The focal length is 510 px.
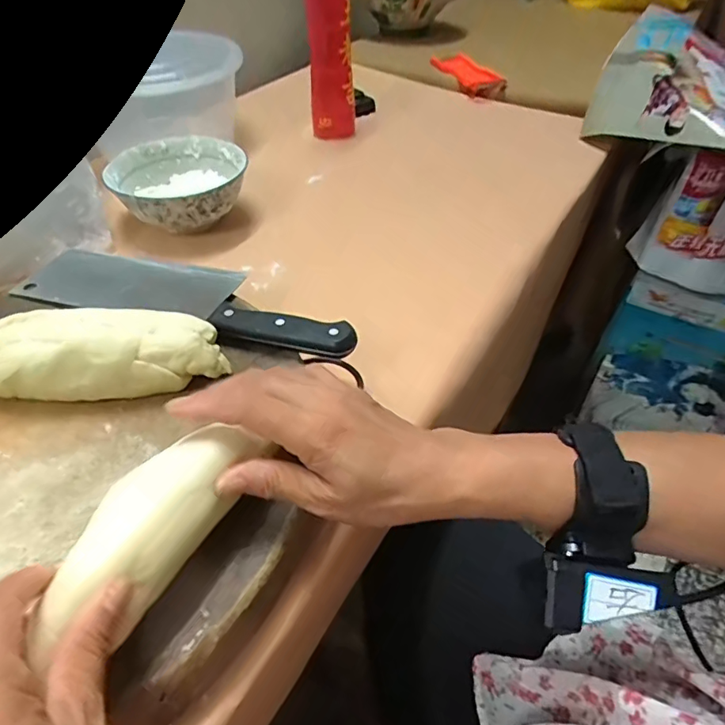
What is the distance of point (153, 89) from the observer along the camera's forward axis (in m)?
0.679

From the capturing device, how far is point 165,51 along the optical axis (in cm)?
65.3

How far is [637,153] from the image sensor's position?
704 millimetres

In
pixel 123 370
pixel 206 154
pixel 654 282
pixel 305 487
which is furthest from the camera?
pixel 654 282

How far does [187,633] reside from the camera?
0.797 feet

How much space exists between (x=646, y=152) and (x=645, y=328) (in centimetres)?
29.0

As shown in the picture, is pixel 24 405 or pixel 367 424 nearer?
pixel 367 424

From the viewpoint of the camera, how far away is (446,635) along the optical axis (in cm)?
43.3

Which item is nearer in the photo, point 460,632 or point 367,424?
point 367,424

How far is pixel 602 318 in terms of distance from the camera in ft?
3.344

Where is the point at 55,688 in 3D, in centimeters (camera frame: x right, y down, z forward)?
(-10.5, 11.2, 17.6)

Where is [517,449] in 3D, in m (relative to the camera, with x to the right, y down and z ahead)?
(0.083, 0.047, 0.276)

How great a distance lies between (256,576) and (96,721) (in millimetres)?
97

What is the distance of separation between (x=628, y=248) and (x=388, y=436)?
2.403 feet

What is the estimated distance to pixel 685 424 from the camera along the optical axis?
93.8cm

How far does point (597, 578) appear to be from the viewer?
10.19 inches

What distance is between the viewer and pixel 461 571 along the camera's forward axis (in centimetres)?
44.0

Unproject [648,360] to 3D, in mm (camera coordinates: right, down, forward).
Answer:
(496, -3, 889)

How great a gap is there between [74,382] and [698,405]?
0.961 m

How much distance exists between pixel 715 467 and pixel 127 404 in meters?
0.348

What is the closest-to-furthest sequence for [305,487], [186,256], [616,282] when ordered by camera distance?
1. [305,487]
2. [186,256]
3. [616,282]

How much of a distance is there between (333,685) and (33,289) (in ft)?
2.327

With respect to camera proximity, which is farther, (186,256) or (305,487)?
(186,256)
